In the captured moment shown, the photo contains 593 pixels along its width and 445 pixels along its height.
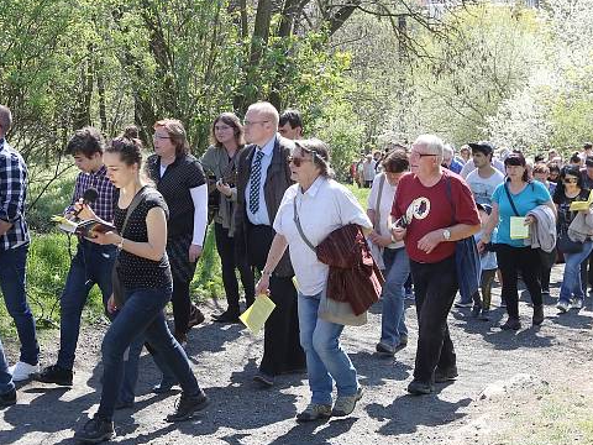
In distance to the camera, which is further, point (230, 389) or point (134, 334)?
point (230, 389)

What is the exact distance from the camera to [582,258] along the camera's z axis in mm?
11742

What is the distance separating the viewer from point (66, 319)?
7.24 m

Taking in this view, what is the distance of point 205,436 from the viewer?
641 cm

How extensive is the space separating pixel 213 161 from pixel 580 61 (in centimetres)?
2687

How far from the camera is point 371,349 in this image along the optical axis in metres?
9.06

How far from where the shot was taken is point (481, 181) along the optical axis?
10731 millimetres

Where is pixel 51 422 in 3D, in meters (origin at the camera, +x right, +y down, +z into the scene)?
(-1.62, 1.32, 6.59)

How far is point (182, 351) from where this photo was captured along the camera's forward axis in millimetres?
6615

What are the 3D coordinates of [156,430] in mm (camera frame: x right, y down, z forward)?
(-907, 1347, 6486)

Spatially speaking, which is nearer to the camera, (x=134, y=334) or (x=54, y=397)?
(x=134, y=334)

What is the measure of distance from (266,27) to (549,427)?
11.3 m

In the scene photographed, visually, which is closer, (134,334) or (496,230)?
(134,334)

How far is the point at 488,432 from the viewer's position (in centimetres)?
623

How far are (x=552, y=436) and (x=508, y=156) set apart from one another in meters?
4.76

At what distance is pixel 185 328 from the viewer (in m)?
8.63

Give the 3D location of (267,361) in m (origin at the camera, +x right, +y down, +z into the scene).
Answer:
(-0.22, 1.05, 7.64)

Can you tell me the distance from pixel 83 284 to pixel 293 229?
69.7 inches

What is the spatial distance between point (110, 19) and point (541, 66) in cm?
2795

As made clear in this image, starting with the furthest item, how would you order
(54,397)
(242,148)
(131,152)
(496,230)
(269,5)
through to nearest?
(269,5) → (496,230) → (242,148) → (54,397) → (131,152)

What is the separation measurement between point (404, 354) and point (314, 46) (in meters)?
9.39

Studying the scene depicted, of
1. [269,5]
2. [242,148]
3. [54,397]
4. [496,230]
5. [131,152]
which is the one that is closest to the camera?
[131,152]

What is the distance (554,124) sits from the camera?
31.4 meters
